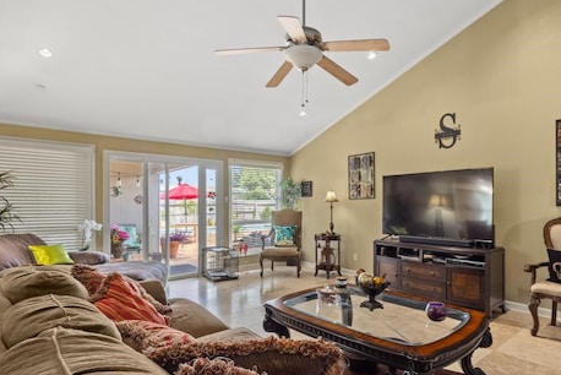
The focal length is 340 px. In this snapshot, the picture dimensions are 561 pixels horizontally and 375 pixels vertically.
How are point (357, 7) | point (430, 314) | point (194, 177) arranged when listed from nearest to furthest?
1. point (430, 314)
2. point (357, 7)
3. point (194, 177)

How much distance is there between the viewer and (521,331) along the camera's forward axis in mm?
3060

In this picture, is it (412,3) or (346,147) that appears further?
(346,147)

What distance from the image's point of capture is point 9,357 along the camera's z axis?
2.25 ft

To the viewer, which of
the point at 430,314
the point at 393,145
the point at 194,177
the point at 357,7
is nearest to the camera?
the point at 430,314

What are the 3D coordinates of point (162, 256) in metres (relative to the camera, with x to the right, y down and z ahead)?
(-1.99, 1.21, 5.88)

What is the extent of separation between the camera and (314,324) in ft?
6.96

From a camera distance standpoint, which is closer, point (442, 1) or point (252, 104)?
point (442, 1)

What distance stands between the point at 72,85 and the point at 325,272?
4.61 meters

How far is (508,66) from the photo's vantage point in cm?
392

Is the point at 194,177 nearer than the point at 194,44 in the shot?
No

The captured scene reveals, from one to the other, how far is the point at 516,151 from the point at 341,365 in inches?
155

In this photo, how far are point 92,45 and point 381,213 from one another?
14.0ft

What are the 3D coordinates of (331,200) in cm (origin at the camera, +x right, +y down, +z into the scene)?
(90, 24, 583)

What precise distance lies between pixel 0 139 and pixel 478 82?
615 cm

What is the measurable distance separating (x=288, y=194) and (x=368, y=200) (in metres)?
1.91

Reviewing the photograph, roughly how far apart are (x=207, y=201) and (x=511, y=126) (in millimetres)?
4871

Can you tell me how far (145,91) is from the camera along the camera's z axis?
4619 millimetres

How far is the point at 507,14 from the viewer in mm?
3936

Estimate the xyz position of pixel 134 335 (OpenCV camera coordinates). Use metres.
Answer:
(-0.46, 0.47, 1.07)

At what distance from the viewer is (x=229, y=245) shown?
648 cm

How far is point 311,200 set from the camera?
672 centimetres

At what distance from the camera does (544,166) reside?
358cm
